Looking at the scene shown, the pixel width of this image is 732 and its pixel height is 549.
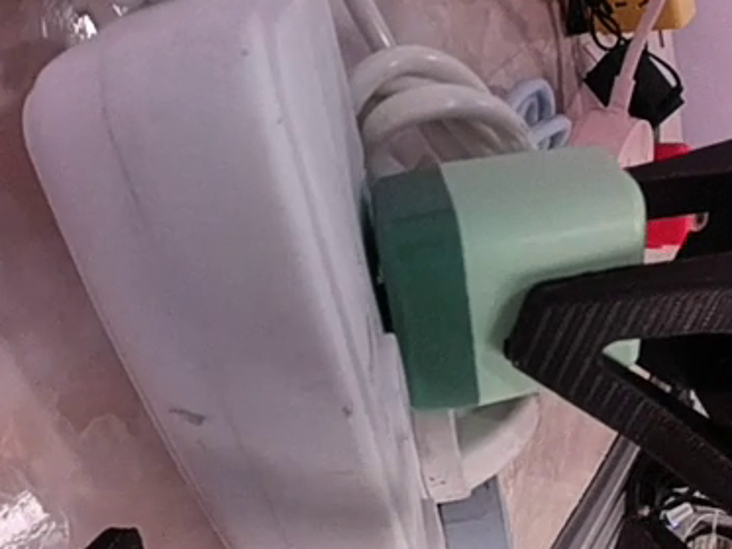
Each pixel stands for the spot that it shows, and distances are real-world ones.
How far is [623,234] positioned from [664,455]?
0.045 meters

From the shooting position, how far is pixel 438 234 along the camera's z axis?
0.108 meters

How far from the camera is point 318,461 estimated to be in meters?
0.100

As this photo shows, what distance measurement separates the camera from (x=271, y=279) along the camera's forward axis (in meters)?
0.085

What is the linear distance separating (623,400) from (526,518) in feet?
0.882

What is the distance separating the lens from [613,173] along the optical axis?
11.2 cm

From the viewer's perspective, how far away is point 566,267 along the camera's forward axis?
109mm

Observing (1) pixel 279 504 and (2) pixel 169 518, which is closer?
(1) pixel 279 504

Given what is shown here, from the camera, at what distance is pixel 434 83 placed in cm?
14.8

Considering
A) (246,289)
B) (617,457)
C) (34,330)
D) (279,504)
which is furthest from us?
(617,457)

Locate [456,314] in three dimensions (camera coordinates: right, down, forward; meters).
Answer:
(0.015, 0.007, 0.113)

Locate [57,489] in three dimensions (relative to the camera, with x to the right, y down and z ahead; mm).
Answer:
(-68, 49, 140)

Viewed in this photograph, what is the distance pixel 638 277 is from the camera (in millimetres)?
106

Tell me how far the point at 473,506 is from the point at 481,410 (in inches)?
1.38

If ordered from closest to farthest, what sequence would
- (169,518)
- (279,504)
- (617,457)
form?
(279,504) → (169,518) → (617,457)

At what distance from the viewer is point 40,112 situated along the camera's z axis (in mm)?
76

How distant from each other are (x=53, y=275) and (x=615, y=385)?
113mm

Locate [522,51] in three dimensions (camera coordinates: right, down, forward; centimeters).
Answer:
(7.5, -10.5, 31.2)

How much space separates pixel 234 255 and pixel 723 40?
695 millimetres

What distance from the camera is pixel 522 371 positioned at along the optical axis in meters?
0.113

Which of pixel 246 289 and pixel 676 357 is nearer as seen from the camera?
pixel 246 289

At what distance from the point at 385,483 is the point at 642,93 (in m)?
0.302

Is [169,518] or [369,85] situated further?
[169,518]
